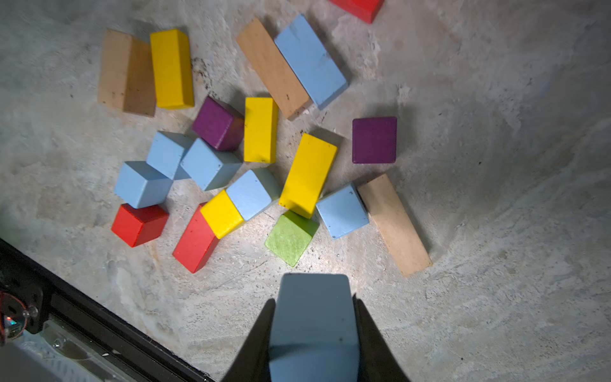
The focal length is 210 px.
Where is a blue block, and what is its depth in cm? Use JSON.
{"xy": [319, 74], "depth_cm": 16.4}
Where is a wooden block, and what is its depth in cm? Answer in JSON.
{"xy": [378, 194], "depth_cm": 16.5}
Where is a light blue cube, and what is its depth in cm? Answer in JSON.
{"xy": [143, 186], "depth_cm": 19.1}
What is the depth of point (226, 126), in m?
0.169
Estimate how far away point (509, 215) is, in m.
0.163
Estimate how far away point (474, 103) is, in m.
0.159
